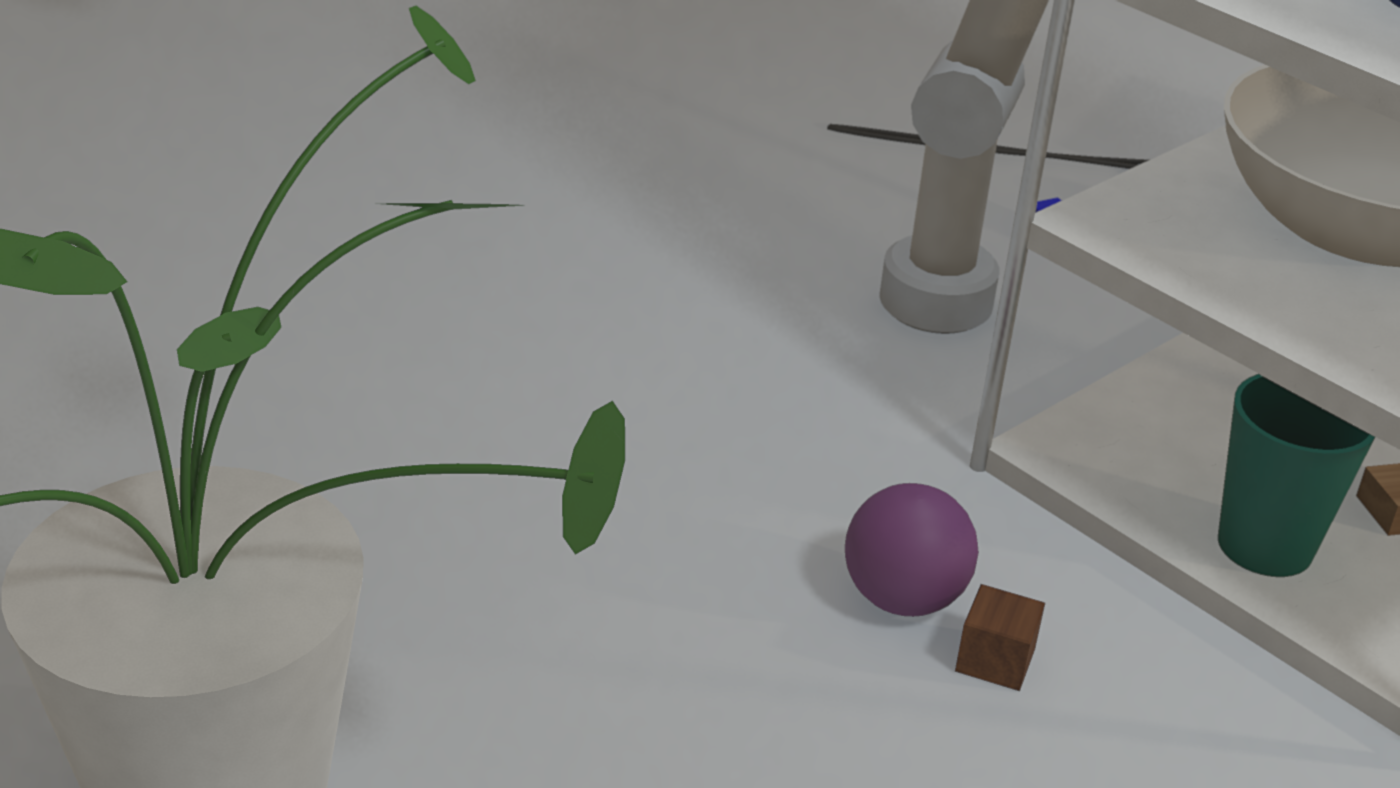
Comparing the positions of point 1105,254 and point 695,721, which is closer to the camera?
point 695,721

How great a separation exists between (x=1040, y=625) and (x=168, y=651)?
425 mm

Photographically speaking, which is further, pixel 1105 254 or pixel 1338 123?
pixel 1338 123

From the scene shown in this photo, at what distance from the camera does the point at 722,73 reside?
146.2 centimetres

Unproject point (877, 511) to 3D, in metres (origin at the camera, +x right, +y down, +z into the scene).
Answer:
(0.087, 0.058, 0.937)

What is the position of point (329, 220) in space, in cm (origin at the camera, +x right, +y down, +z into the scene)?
(-24.2, -11.3, 124.7)

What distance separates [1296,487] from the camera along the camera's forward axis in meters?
0.942

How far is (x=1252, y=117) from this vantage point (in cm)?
101.0

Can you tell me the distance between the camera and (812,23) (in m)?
1.547

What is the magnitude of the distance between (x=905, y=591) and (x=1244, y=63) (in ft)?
2.572

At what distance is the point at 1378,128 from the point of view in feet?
3.387

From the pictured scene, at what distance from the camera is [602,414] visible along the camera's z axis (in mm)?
712

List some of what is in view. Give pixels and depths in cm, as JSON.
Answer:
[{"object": "cup", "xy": [1284, 478], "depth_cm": 94.1}]

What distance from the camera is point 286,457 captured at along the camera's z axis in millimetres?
1039

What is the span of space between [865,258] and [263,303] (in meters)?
0.386

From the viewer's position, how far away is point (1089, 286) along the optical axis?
1.239 metres

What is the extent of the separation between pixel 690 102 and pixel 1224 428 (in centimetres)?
50.7

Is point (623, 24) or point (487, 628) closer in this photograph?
point (487, 628)
